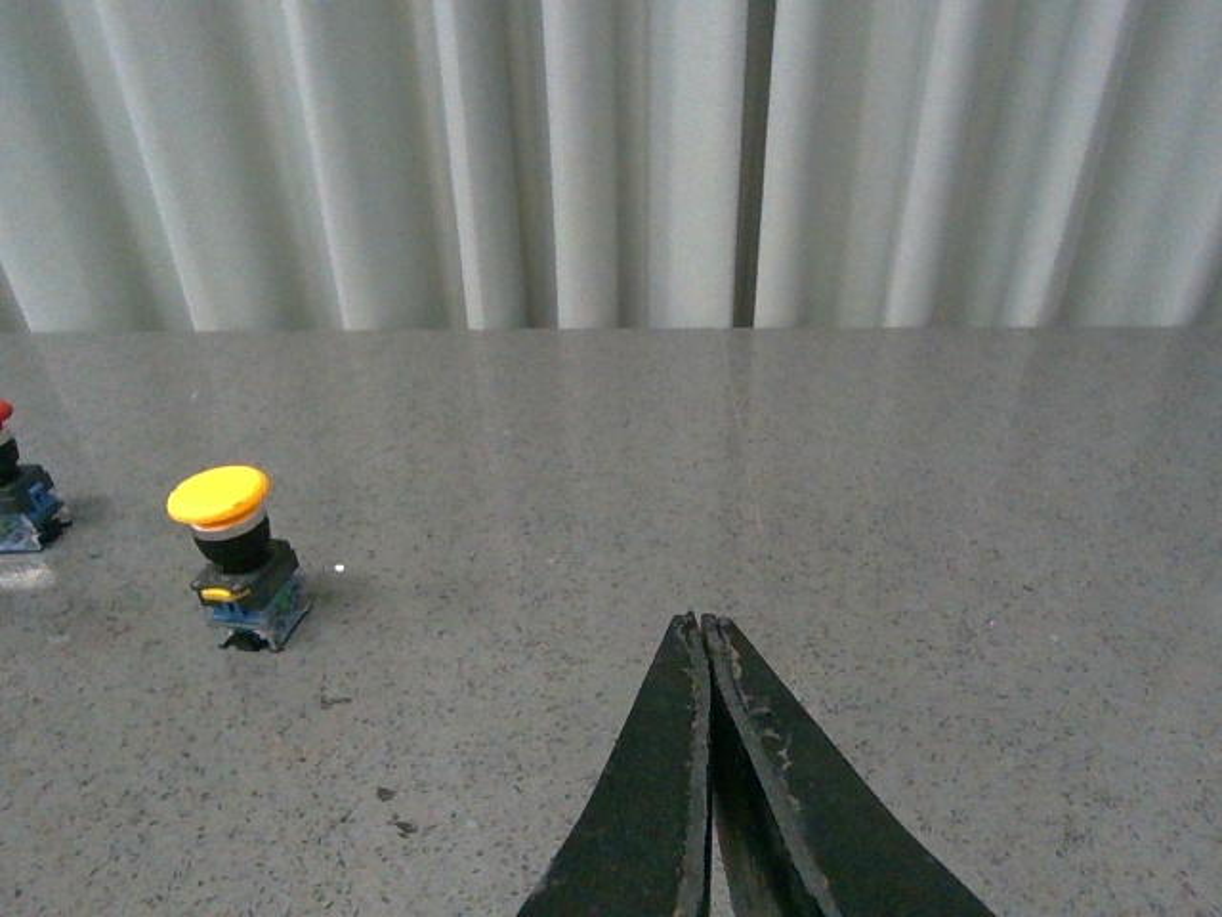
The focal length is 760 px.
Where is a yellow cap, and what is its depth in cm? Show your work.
Pixel: (222, 495)
Opposite edges: (168, 496), (264, 496)
Span in the image = 264 - 168 = 96 px
Physical span: about 3.6 cm
Distance = focal length * physical span / span in the image = 760 * 3.6 / 96 = 28.5 cm
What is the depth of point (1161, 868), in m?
0.23
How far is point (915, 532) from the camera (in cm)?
39.4
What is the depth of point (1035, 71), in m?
0.58
